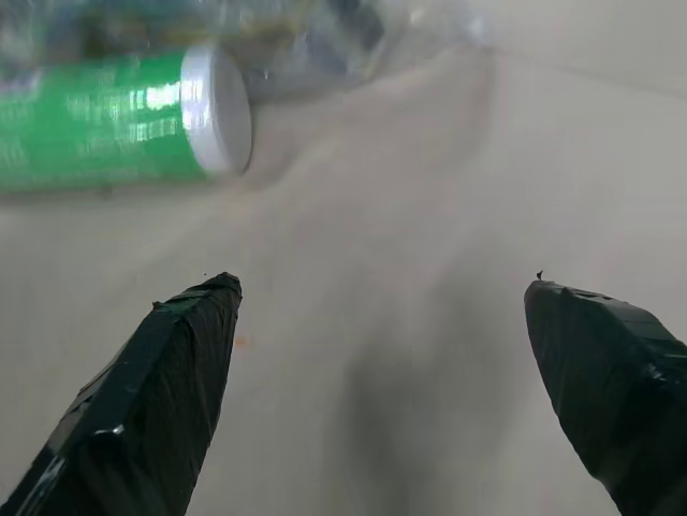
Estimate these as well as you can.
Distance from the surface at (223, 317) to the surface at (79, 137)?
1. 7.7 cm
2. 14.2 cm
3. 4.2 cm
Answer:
2
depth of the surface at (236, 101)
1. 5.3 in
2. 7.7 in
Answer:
2
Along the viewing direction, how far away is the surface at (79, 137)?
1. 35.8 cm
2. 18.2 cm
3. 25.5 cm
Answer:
2
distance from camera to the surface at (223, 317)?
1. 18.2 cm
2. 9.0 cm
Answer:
2
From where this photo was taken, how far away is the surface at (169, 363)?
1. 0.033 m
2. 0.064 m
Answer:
2
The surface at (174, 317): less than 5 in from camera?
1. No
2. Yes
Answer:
2
